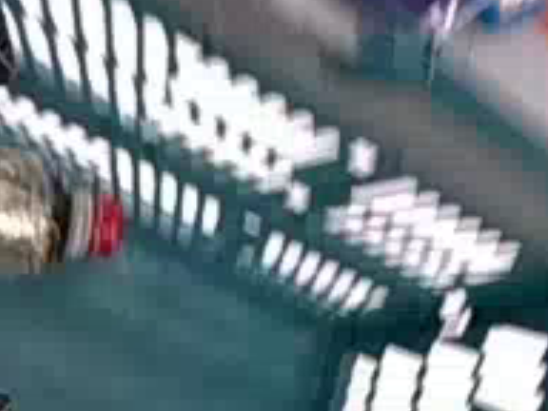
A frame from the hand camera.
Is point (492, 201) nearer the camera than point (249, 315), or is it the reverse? Point (492, 201).
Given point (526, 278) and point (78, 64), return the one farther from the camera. Point (526, 278).
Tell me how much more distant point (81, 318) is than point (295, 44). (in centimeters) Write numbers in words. Sixteen centimetres.
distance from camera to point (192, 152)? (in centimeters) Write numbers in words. Thirty centimetres.
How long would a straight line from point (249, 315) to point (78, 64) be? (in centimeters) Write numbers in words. Twenty-three centimetres.
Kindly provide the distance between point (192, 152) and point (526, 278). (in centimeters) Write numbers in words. Eighteen centimetres.
